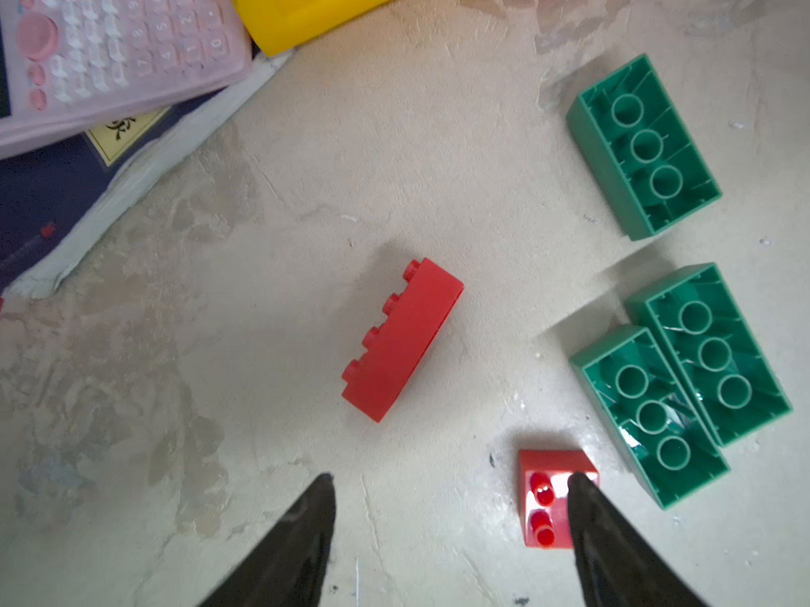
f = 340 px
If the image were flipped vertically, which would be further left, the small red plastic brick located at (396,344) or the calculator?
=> the calculator
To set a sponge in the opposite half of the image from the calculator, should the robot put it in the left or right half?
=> right
